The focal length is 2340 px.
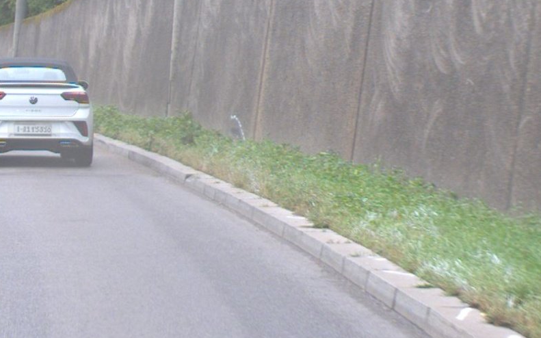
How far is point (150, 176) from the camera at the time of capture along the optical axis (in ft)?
98.2

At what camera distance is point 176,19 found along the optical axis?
4695cm

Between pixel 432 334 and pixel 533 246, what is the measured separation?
199 centimetres

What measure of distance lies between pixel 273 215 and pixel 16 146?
33.6 ft

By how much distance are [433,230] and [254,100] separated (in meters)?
18.2

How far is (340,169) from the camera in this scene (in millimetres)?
25311

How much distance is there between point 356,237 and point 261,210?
5078mm

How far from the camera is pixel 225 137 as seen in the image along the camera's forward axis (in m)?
34.0

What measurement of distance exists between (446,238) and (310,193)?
5678mm

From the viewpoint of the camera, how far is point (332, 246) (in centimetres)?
1845

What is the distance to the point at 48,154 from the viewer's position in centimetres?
3188

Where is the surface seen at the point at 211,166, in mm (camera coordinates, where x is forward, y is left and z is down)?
(30081, 753, -27)

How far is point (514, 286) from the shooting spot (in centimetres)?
1340

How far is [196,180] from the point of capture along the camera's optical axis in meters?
28.9

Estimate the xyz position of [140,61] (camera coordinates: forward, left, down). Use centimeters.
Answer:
(5143, 285, -235)

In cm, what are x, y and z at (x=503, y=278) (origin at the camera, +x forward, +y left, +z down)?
(1404, -139, 65)

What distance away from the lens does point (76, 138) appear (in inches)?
1254
